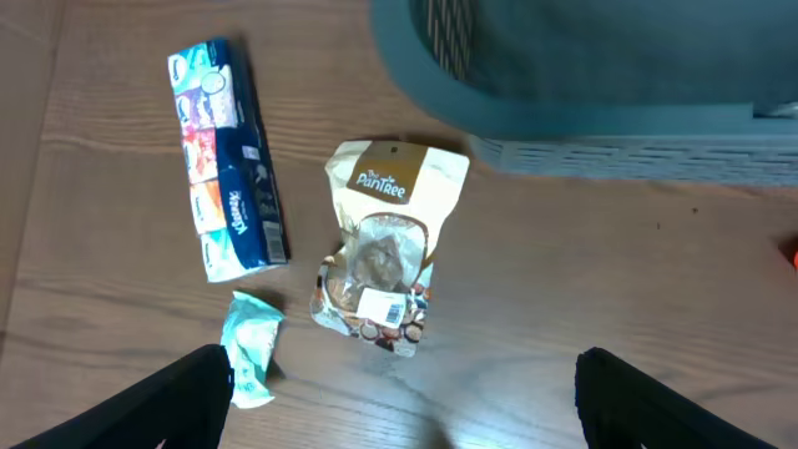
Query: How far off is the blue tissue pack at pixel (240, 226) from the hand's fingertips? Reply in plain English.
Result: From the end effector fingertips to the blue tissue pack at pixel (240, 226) it is 36.7 cm.
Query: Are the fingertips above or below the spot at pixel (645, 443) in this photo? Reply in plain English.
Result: The fingertips appear above the spot at pixel (645, 443) in the photo.
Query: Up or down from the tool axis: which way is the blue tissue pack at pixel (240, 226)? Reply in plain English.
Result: In the end effector's frame, the vertical direction toward the blue tissue pack at pixel (240, 226) is down.
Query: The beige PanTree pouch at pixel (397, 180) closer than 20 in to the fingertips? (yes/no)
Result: yes
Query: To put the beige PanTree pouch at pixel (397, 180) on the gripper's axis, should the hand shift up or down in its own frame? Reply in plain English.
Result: To aim directly at the beige PanTree pouch at pixel (397, 180), the end effector must shift, in its own frame, down.
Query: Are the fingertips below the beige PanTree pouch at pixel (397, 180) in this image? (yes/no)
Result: Yes.
